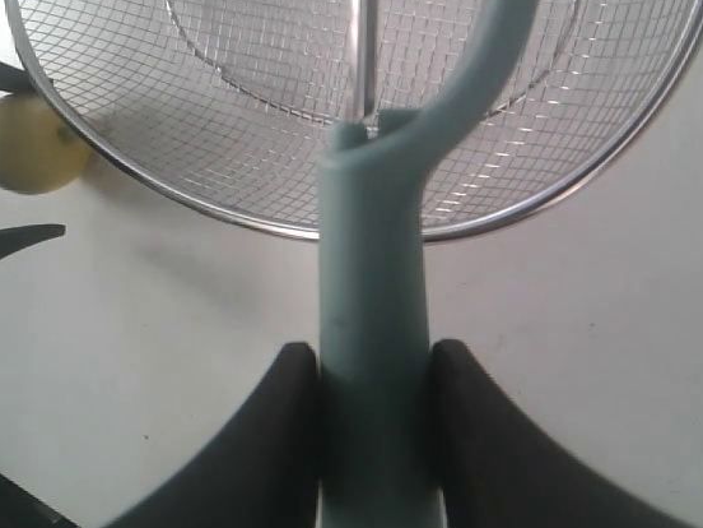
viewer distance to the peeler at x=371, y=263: 10 cm
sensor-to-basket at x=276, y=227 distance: 23 cm
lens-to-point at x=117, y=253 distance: 38 cm
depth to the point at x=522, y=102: 25 cm
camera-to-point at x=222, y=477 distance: 8 cm
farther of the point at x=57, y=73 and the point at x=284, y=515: The point at x=57, y=73
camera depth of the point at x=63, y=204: 40 cm
